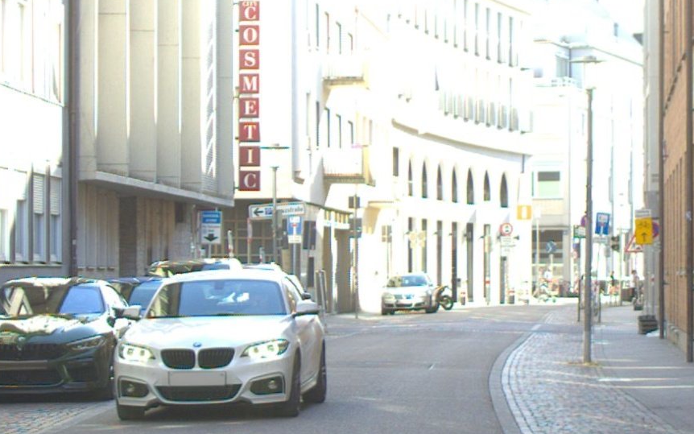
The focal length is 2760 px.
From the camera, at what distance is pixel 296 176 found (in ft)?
262

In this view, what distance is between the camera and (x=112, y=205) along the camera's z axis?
49.7 metres

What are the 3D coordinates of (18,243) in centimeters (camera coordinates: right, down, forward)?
(-485, 39, 4052)

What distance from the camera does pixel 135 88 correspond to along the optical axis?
51359 mm

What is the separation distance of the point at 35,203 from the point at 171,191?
16.9 m

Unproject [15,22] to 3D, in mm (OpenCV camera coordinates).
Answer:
(-4868, -2834, 40490)

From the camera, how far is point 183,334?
86.3 feet

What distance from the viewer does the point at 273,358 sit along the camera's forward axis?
2608cm

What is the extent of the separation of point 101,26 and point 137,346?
72.3ft

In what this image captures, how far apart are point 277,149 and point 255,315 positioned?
41.8m

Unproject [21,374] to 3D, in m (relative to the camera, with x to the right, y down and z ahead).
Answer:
(-3.68, 1.77, 31.02)

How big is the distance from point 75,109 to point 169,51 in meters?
9.54

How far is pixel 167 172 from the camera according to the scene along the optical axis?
180 feet

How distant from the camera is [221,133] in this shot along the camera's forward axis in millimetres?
62110

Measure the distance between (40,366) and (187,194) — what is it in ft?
98.1

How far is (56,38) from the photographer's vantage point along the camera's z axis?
144ft

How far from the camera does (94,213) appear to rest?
47.3m
